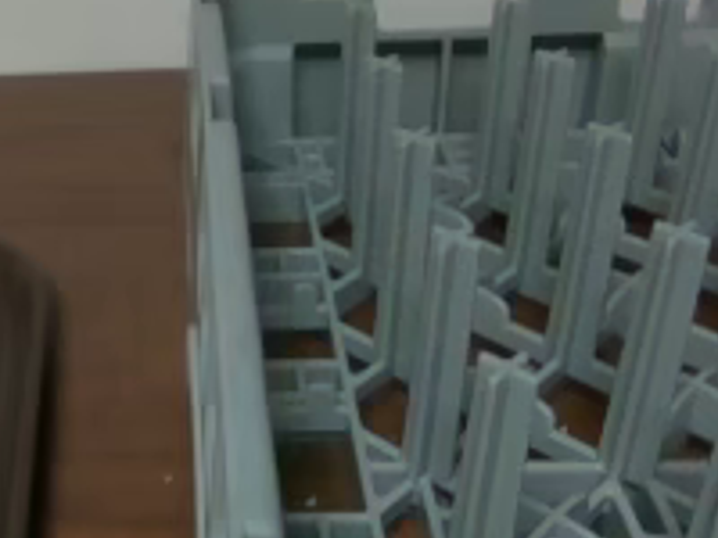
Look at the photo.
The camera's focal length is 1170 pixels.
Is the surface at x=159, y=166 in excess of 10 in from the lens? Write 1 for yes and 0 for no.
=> 1
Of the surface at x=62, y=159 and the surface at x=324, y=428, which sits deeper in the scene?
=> the surface at x=62, y=159
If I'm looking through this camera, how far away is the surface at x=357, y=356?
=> around 15.4 in
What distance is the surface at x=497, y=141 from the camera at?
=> around 18.6 in
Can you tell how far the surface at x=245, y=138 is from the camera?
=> around 19.1 in
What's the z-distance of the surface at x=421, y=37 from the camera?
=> around 18.3 in
